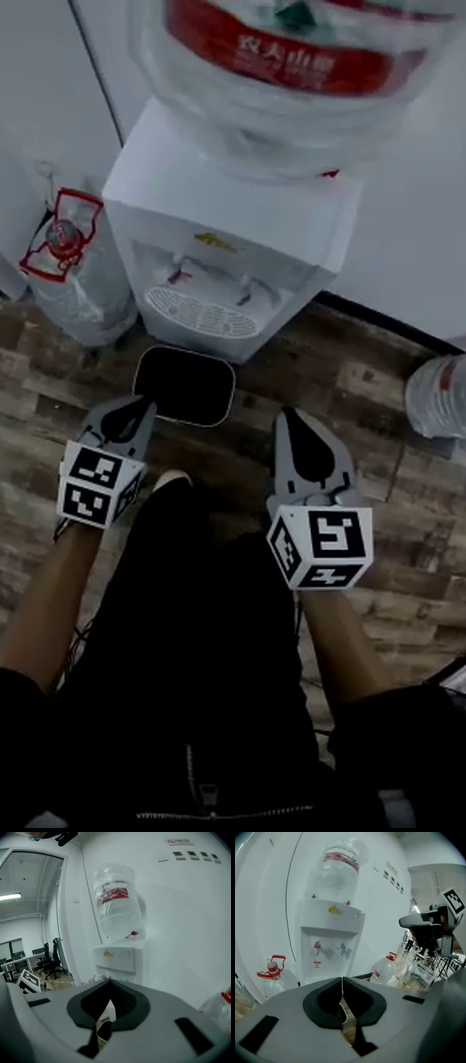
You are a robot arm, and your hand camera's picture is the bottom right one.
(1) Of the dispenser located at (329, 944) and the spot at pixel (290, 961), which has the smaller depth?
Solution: It looks like the dispenser located at (329, 944) is nearer.
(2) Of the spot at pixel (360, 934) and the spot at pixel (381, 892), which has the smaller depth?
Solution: It looks like the spot at pixel (360, 934) is nearer.
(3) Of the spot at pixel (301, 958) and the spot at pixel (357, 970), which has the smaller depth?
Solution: It looks like the spot at pixel (301, 958) is nearer.
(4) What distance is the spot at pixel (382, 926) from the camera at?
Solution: 75.9 cm from the camera.
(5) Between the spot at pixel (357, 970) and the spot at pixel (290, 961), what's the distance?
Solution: About 74.9 cm apart.
